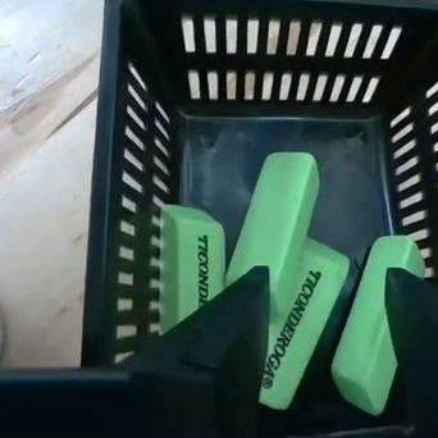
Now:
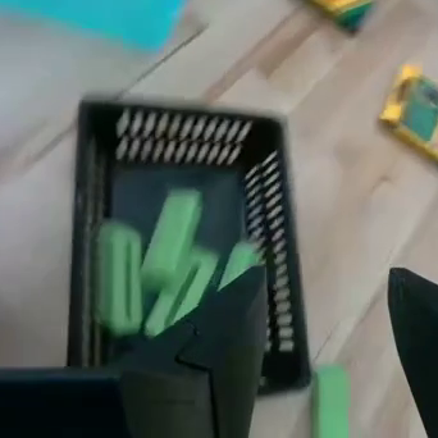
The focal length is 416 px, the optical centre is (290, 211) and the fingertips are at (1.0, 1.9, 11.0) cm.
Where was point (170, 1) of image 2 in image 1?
out of view
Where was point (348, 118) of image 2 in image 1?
out of view
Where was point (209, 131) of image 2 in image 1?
[331, 45]
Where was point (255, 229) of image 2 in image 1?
[412, 211]
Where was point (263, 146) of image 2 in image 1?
[424, 67]
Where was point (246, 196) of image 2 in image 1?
[392, 157]
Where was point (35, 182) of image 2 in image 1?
[66, 147]
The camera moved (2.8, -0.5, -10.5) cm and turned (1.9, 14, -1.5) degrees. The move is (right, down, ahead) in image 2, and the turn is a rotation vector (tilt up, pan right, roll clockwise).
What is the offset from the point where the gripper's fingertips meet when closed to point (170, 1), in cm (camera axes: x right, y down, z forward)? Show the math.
Same point in image 1: out of view, so can't triangulate
Depth ≈ 24.3 cm
Right of the camera = (x − centre x) × depth / focal length = (170 − 290) × 24.3 / 416 = -7.0 cm
Down from the camera = (y − centre y) × depth / focal length = (1 − 211) × 24.3 / 416 = -12.3 cm
Offset = (right, down, depth) − fingertips = (-7.0, -12.3, 24.3) − (1.0, 1.9, 11.0) = (-8.0, -14.2, 13.3) cm
If I closed now, would that point be between the fingertips? no
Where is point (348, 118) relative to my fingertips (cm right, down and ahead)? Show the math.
Same point in image 1: out of view, so can't triangulate
Depth ≈ 33.7 cm
Right of the camera = (x − centre x) × depth / focal length = (348 − 290) × 33.7 / 416 = 4.7 cm
Down from the camera = (y − centre y) × depth / focal length = (118 − 211) × 33.7 / 416 = -7.5 cm
Offset = (right, down, depth) − fingertips = (4.7, -7.5, 33.7) − (1.0, 1.9, 11.0) = (3.7, -9.4, 22.7) cm
If I closed now, would that point be between the fingertips? no
